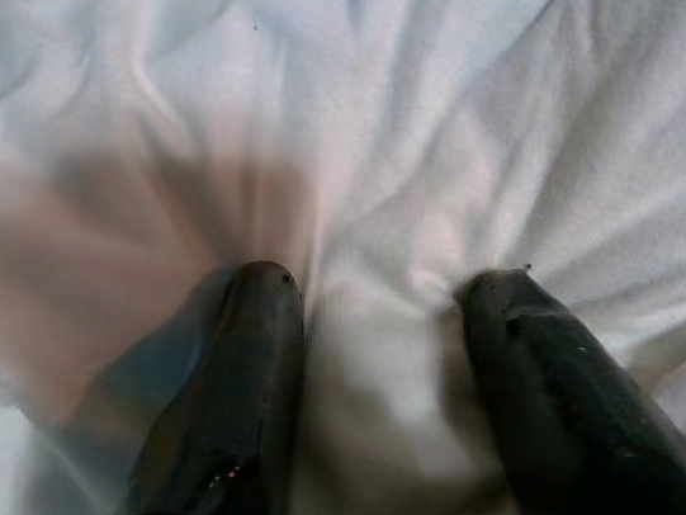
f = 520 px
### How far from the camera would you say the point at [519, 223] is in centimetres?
Depth: 9.3 centimeters.

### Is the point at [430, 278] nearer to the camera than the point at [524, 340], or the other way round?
The point at [524, 340] is the nearer one.

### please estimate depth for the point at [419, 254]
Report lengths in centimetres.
I'd estimate 10.1 centimeters.

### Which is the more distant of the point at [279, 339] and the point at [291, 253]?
Probably the point at [291, 253].

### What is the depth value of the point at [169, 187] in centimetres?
9.8 centimeters, roughly.

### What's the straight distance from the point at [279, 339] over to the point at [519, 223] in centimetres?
approx 4.8 centimeters

